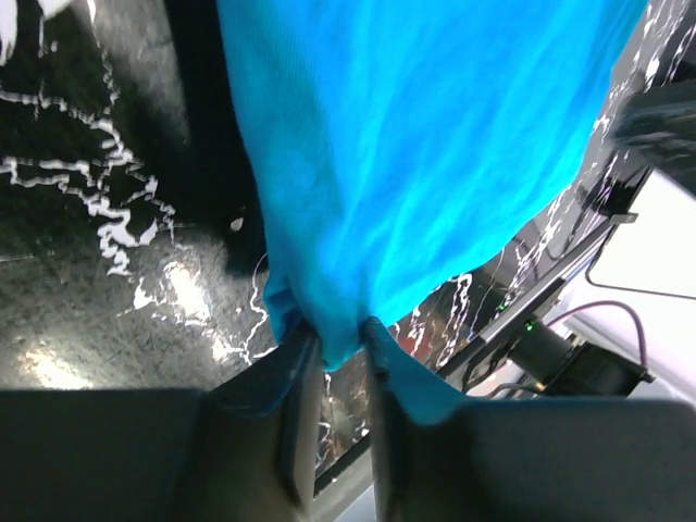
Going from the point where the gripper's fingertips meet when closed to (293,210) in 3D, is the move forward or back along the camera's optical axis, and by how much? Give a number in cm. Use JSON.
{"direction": "back", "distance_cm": 3.3}

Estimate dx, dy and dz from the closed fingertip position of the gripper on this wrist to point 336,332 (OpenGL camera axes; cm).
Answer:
(-0.2, -0.3, 0.9)

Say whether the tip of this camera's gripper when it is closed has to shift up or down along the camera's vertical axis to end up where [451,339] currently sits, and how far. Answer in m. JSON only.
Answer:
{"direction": "down", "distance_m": 0.050}

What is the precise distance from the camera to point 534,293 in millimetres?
507

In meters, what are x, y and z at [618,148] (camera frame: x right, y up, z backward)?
(0.256, 0.111, -0.400)

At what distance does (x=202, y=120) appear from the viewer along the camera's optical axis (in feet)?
0.361

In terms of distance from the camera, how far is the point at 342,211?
119mm

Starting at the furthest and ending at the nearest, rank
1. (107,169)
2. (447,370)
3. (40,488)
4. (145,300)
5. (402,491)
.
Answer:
1. (447,370)
2. (145,300)
3. (107,169)
4. (402,491)
5. (40,488)

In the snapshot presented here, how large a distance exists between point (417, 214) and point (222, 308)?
7.8 centimetres

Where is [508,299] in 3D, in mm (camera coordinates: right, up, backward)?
(169, -37, -451)

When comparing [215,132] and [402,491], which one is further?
[215,132]

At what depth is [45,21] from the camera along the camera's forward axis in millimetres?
78

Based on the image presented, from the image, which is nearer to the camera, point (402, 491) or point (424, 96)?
point (402, 491)

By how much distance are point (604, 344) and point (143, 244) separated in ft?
2.875

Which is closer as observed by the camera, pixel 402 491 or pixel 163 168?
pixel 402 491

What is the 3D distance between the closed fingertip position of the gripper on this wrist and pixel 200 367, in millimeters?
64

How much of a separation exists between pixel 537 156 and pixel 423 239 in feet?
0.231

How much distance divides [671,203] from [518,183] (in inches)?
16.49

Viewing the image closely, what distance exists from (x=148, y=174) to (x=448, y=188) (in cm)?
9.5

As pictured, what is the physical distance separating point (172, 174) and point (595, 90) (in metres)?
0.181

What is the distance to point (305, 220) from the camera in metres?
0.118

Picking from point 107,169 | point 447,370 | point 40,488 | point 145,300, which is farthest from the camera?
point 447,370

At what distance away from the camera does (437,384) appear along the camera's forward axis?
0.280 ft

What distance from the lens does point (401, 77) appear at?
0.369 ft

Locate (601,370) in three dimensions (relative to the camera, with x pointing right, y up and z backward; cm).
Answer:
(27.6, -11.5, -46.0)

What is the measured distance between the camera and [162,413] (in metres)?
0.034

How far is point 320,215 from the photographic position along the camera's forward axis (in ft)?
0.386
